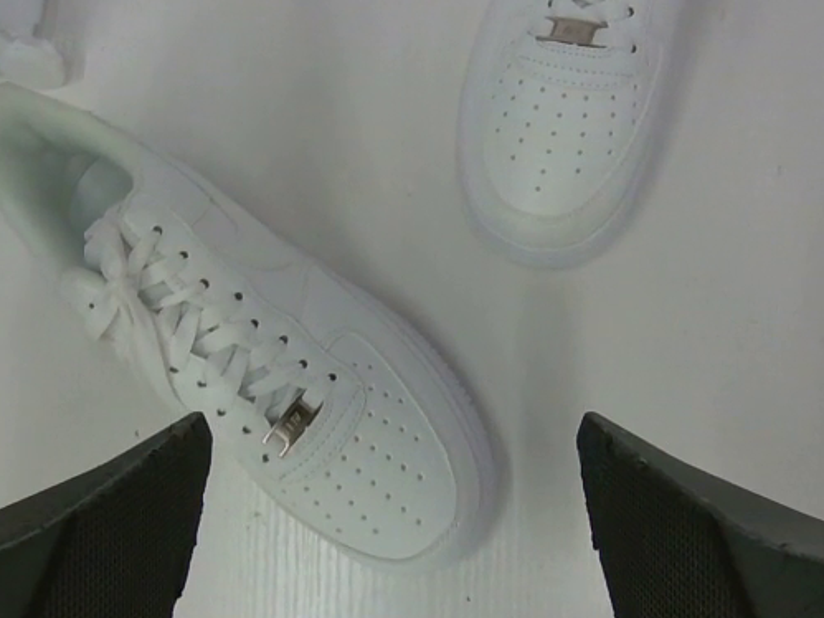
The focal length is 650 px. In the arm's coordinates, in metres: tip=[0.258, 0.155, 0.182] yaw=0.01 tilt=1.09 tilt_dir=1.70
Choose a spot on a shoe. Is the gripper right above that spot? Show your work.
Shoe: at (319, 390)
Going straight down, the gripper lands at: (459, 449)
Gap right in the image ≈ -0.054 m
Gap up in the image ≈ 0.024 m
Image right, in the arm's axes = (cos(yaw), sin(yaw)) = (cos(0.01), sin(0.01)) = (1.000, 0.010)
Image up, in the arm's axes = (-sin(yaw), cos(yaw)) = (-0.010, 1.000)
Move = gap right · image right + gap up · image up = -0.054 · (1.000, 0.010) + 0.024 · (-0.010, 1.000) = (-0.054, 0.023) m
New position = tip + move = (0.258, 0.155) + (-0.054, 0.023) = (0.204, 0.178) m
Length of the move = √((-0.054)² + 0.023²) = 0.059 m
Lined up (within 0.02 m)? 0.059 ≥ 0.02, so no
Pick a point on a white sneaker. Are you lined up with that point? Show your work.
White sneaker: at (578, 27)
Going straight down, the gripper lands at: (459, 449)
Gap right in the image ≈ 0.058 m
Gap up in the image ≈ 0.169 m
Image right, in the arm's axes = (cos(yaw), sin(yaw)) = (cos(0.01), sin(0.01)) = (1.000, 0.010)
Image up, in the arm's axes = (-sin(yaw), cos(yaw)) = (-0.010, 1.000)
Move = gap right · image right + gap up · image up = 0.058 · (1.000, 0.010) + 0.169 · (-0.010, 1.000) = (0.056, 0.170) m
New position = tip + move = (0.258, 0.155) + (0.056, 0.170) = (0.314, 0.325) m
Length of the move = √(0.056² + 0.170²) = 0.179 m
Lined up (within 0.02 m)? 0.179 ≥ 0.02, so no
